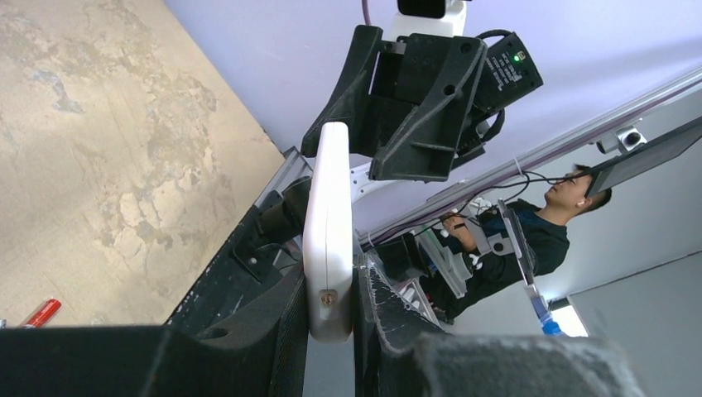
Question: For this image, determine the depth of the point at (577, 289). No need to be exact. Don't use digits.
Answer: two thousand nine hundred thirty-two millimetres

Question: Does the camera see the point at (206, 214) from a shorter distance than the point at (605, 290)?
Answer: yes

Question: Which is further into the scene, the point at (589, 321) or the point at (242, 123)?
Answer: the point at (589, 321)

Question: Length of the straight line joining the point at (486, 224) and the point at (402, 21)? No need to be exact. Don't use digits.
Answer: seven hundred three millimetres

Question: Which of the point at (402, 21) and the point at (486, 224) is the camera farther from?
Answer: the point at (486, 224)

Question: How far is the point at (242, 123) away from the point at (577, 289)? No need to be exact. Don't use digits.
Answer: three thousand one hundred fifty-nine millimetres

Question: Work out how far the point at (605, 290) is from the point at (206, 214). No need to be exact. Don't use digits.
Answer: three thousand three hundred sixty-three millimetres

